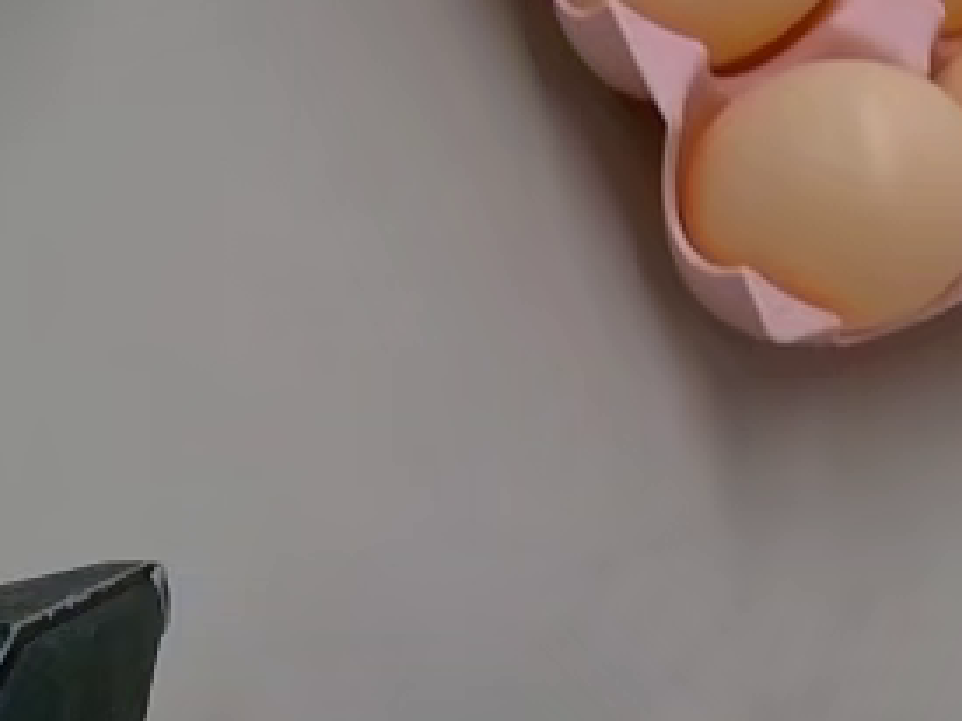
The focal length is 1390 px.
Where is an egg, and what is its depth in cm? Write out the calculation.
Position in the image: (841, 180)
Edges: (793, 290), (894, 71)
Apparent span = √((894 - 793)² + (290 - 71)²) = 241 px
True span ≈ 3.4 cm
Distance from the camera = focal length × true span / apparent span = 1390 × 3.4 / 241 = 19.6 cm
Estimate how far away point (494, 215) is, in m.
0.213
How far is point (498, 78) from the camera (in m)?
0.226
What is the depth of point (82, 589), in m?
0.090
